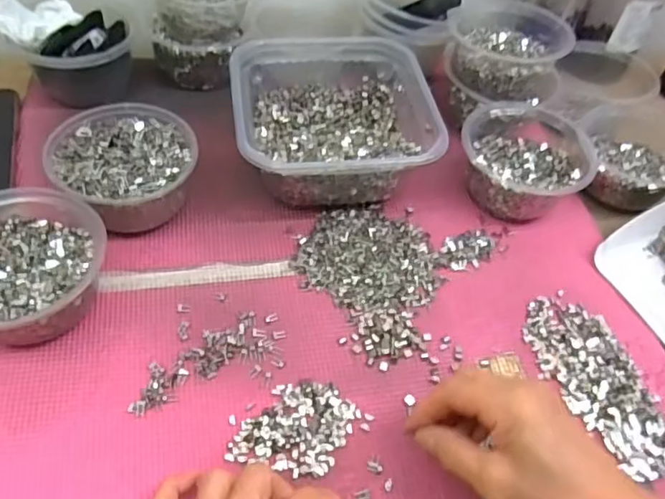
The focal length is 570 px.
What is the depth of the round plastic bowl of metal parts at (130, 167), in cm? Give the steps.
Edges: (42, 162), (198, 162)
Actual size ≈ 13.1 cm
Size in pixels = 198 - 42 = 156 px
Depth = focal length · actual size / size in pixels = 570 · 13.1 / 156 = 47.9 cm
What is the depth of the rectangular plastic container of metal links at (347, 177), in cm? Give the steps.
Edges: (234, 126), (446, 127)
Actual size ≈ 19.6 cm
Size in pixels = √((446 - 234)² + (127 - 126)²) = 212 px
Depth = focal length · actual size / size in pixels = 570 · 19.6 / 212 = 52.7 cm
